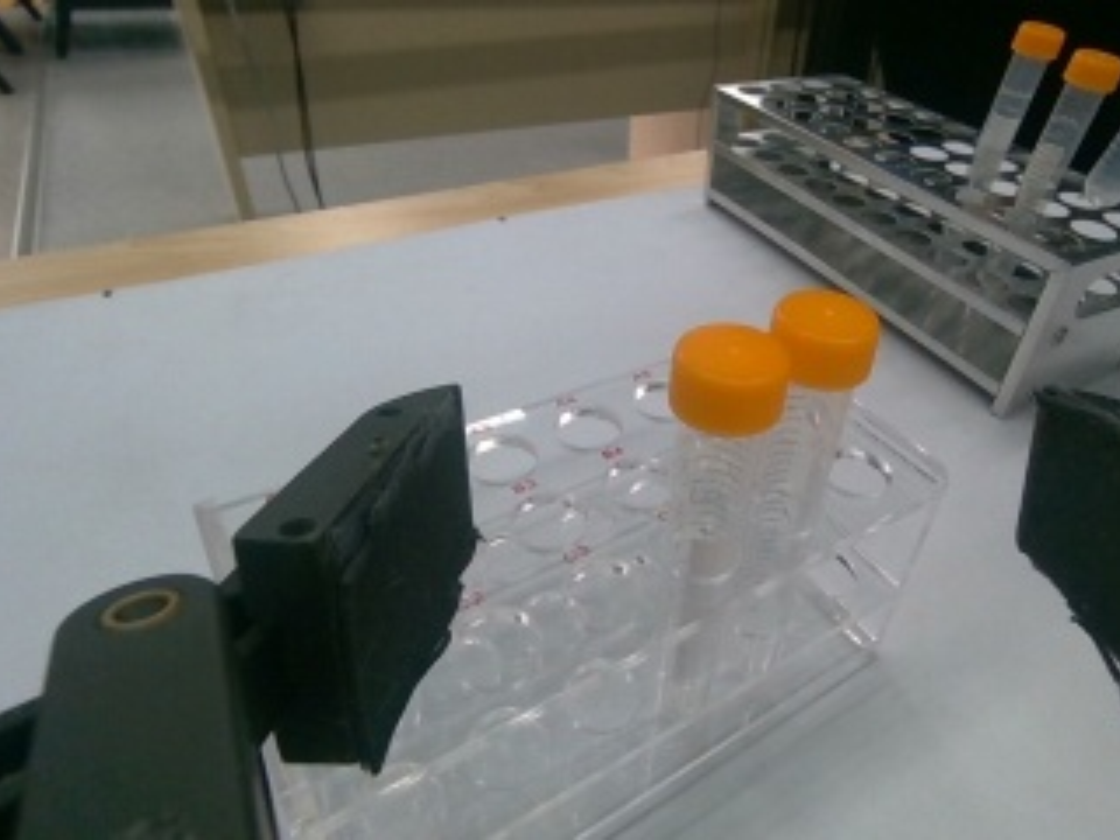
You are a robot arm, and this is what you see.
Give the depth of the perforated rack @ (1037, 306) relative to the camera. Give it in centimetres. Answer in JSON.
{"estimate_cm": 29.9}
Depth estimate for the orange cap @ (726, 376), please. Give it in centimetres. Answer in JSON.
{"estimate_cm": 12.8}
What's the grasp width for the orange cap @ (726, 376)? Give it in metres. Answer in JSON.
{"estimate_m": 0.019}
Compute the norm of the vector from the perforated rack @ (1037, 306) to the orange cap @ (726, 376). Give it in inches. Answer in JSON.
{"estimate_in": 8.7}
